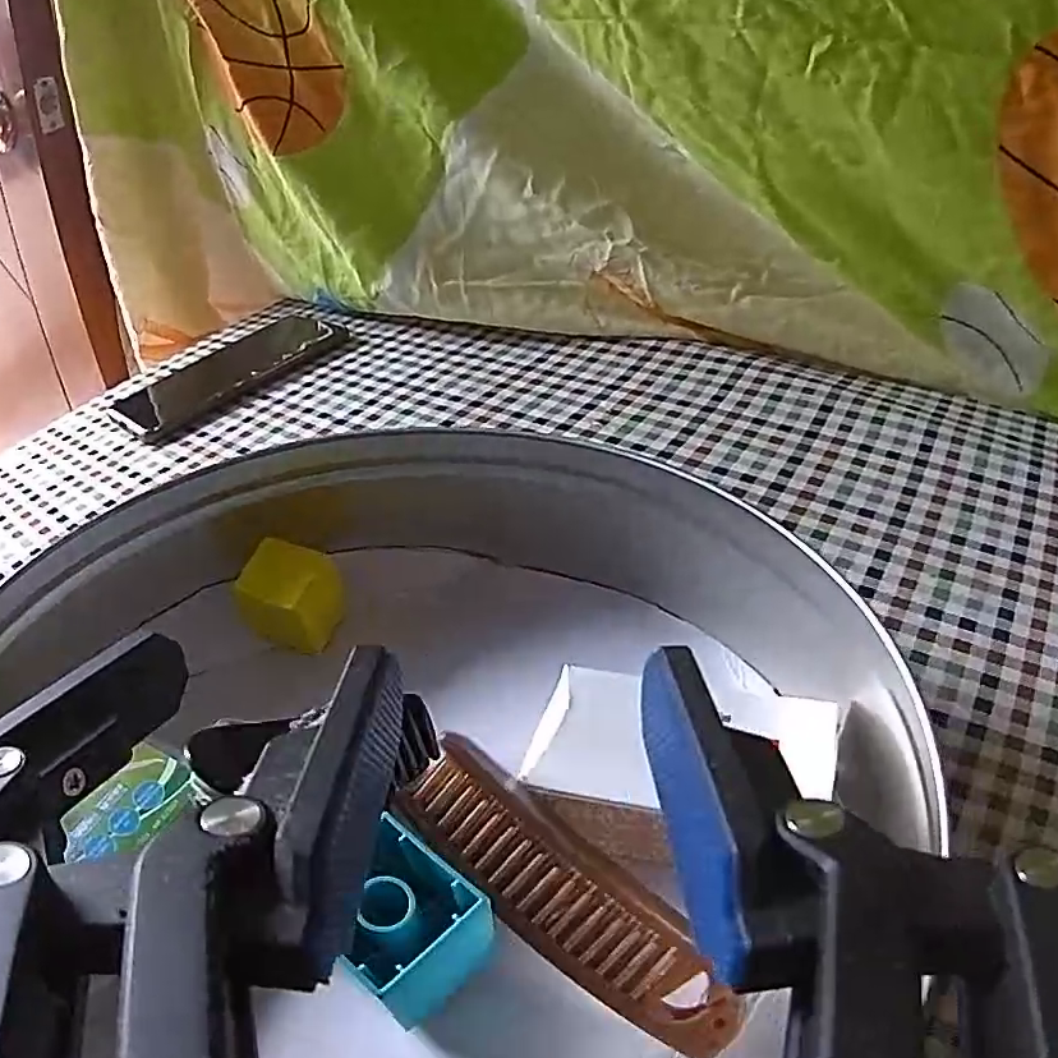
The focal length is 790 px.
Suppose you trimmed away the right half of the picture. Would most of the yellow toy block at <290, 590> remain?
Yes.
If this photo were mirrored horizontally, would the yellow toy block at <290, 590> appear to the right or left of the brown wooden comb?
Right.
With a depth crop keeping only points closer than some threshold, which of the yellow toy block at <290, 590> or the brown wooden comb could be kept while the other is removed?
The brown wooden comb.
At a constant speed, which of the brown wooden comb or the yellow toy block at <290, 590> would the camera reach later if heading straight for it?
The yellow toy block.
